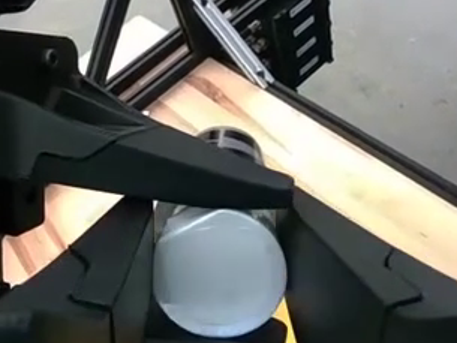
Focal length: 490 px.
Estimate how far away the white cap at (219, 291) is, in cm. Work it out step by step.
Physical size ≈ 2.4 cm
Opposite edges: (219, 210), (219, 336)
Size in the image = 336 - 210 = 126 px
Depth = focal length × physical size / size in the image = 490 × 2.4 / 126 = 9.3 cm
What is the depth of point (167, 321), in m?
0.098
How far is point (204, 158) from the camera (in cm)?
9.7
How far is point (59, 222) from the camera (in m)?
0.591
